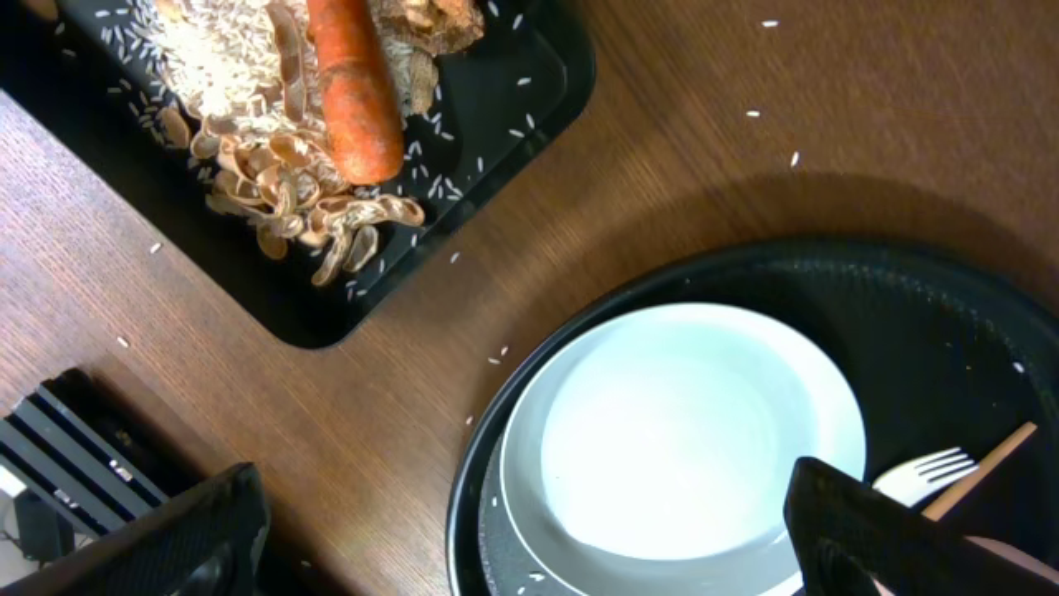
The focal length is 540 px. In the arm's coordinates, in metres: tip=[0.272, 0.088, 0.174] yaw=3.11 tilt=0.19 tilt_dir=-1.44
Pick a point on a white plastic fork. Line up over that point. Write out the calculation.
White plastic fork: pixel (929, 472)
Going straight down, the gripper lands at: (542, 270)
Offset right in the picture ≈ 0.213 m
Offset up in the picture ≈ -0.108 m
Picture right, in the arm's axes = (cos(yaw), sin(yaw)) = (cos(3.11), sin(3.11)) = (-1.000, 0.032)
Picture up, in the arm's axes = (-sin(yaw), cos(yaw)) = (-0.032, -1.000)
Move = offset right · picture right + offset up · picture up = 0.213 · (-1.000, 0.032) + (-0.108) · (-0.032, -1.000) = (-0.210, 0.115) m
New position = tip + move = (0.272, 0.088) + (-0.210, 0.115) = (0.062, 0.203) m
Length of the move = √((-0.210)² + 0.115²) = 0.239 m
Already lined up (within 0.02 m)? 0.239 ≥ 0.02, so no
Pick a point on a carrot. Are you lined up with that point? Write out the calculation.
Carrot: pixel (361, 116)
Going straight down, the gripper lands at: (542, 270)
Offset right in the picture ≈ -0.074 m
Offset up in the picture ≈ 0.072 m
Picture right, in the arm's axes = (cos(yaw), sin(yaw)) = (cos(3.11), sin(3.11)) = (-1.000, 0.032)
Picture up, in the arm's axes = (-sin(yaw), cos(yaw)) = (-0.032, -1.000)
Move = offset right · picture right + offset up · picture up = -0.074 · (-1.000, 0.032) + 0.072 · (-0.032, -1.000) = (0.072, -0.074) m
New position = tip + move = (0.272, 0.088) + (0.072, -0.074) = (0.344, 0.014) m
Length of the move = √(0.072² + (-0.074)²) = 0.103 m
Lined up (within 0.02 m)? 0.103 ≥ 0.02, so no
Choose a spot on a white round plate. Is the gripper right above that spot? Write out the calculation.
White round plate: pixel (670, 414)
Going straight down, the gripper lands at: (542, 270)
Offset right in the picture ≈ 0.069 m
Offset up in the picture ≈ -0.077 m
Picture right, in the arm's axes = (cos(yaw), sin(yaw)) = (cos(3.11), sin(3.11)) = (-1.000, 0.032)
Picture up, in the arm's axes = (-sin(yaw), cos(yaw)) = (-0.032, -1.000)
Move = offset right · picture right + offset up · picture up = 0.069 · (-1.000, 0.032) + (-0.077) · (-0.032, -1.000) = (-0.067, 0.079) m
New position = tip + move = (0.272, 0.088) + (-0.067, 0.079) = (0.205, 0.167) m
Length of the move = √((-0.067)² + 0.079²) = 0.104 m
Lined up (within 0.02 m)? 0.104 ≥ 0.02, so no
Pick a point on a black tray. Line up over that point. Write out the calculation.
Black tray: pixel (57, 81)
Going straight down, the gripper lands at: (542, 270)
Offset right in the picture ≈ -0.230 m
Offset up in the picture ≈ 0.090 m
Picture right, in the arm's axes = (cos(yaw), sin(yaw)) = (cos(3.11), sin(3.11)) = (-1.000, 0.032)
Picture up, in the arm's axes = (-sin(yaw), cos(yaw)) = (-0.032, -1.000)
Move = offset right · picture right + offset up · picture up = -0.230 · (-1.000, 0.032) + 0.090 · (-0.032, -1.000) = (0.227, -0.097) m
New position = tip + move = (0.272, 0.088) + (0.227, -0.097) = (0.499, -0.009) m
Length of the move = √(0.227² + (-0.097)²) = 0.247 m
Already lined up (within 0.02 m)? 0.247 ≥ 0.02, so no
